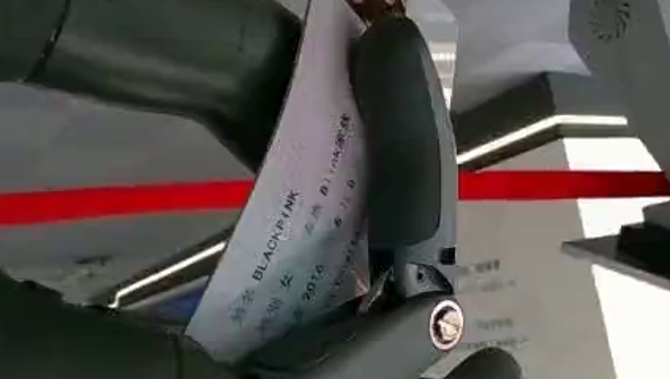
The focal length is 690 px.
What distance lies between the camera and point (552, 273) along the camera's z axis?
314.4cm

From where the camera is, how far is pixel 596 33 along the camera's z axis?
1.24m

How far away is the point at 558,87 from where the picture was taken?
312.7 centimetres

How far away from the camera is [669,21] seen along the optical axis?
113.2 cm

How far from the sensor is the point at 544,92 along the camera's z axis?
10.274 feet

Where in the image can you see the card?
(316, 149)
